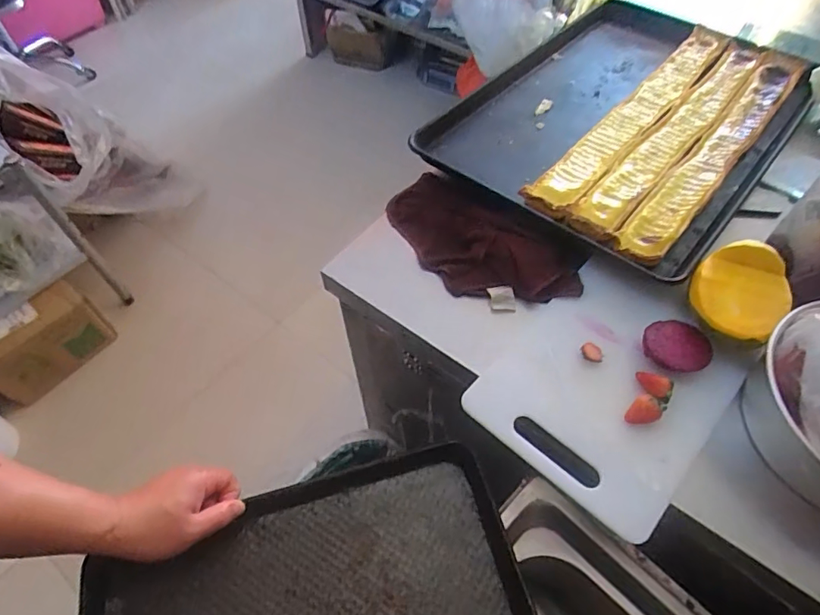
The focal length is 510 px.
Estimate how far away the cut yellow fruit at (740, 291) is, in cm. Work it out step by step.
Edge pixels: (688, 293), (792, 294)
Real size ≈ 11.2 cm
Size in the image = √((792 - 688)² + (294 - 293)²) = 104 px
Depth = focal length × real size / size in the image = 510 × 11.2 / 104 = 54.9 cm
